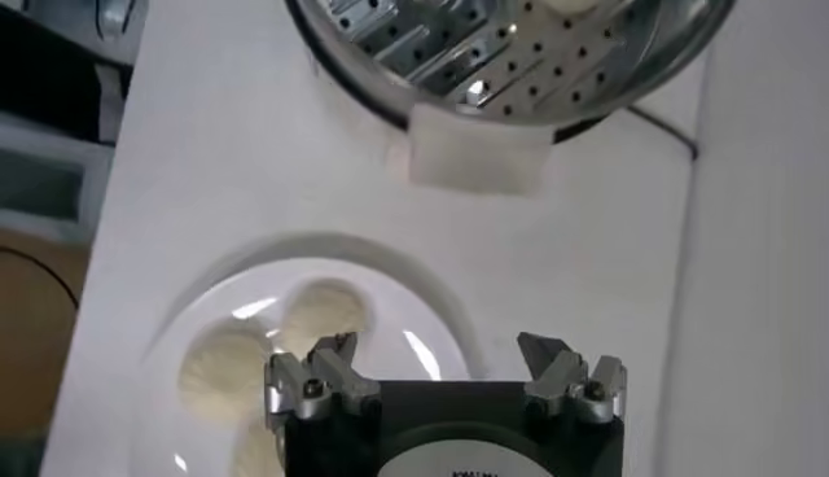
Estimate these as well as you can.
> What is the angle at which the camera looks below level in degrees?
83
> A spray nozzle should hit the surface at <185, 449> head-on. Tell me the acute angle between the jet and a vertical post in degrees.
16
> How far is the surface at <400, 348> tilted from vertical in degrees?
81
